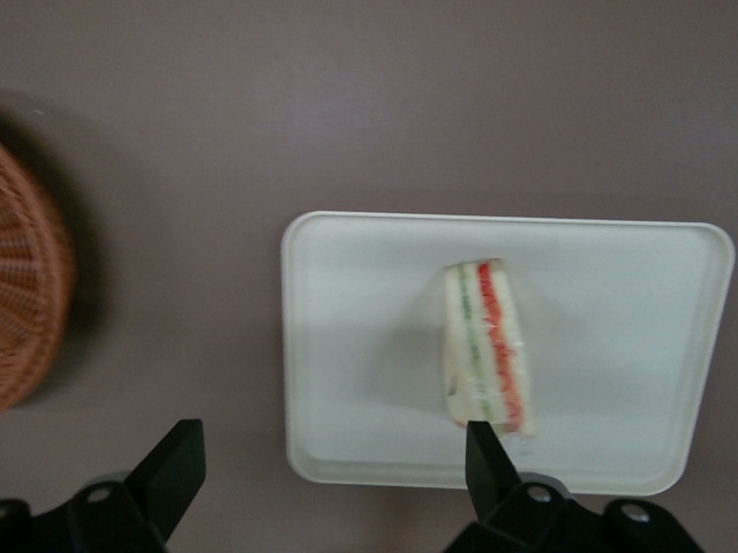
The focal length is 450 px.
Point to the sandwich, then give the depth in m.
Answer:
[489, 348], 0.336 m

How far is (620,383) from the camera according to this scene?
40.9cm

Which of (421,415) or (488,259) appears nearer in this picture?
(488,259)

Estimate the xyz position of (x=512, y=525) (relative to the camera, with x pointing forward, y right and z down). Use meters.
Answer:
(0.092, 0.029, 0.051)

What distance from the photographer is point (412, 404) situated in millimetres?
423

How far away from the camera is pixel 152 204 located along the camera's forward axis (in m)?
0.385

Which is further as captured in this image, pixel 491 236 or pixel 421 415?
pixel 421 415

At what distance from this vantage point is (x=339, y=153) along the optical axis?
1.213 feet

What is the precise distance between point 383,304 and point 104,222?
256 millimetres

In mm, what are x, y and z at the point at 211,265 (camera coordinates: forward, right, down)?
(398, -143, -15)

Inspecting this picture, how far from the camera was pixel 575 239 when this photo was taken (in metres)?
0.378

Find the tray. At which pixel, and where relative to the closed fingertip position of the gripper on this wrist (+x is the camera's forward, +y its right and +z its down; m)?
(347, 346), offset (0.247, -0.010, 0.006)

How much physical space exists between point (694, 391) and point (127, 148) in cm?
54.6

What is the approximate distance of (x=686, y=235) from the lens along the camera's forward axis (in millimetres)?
374

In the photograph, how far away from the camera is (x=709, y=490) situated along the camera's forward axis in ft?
1.426

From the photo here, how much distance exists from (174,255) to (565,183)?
0.341m

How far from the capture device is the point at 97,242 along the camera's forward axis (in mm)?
395

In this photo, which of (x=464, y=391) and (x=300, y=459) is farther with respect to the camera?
(x=300, y=459)

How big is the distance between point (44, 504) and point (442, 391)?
435 millimetres
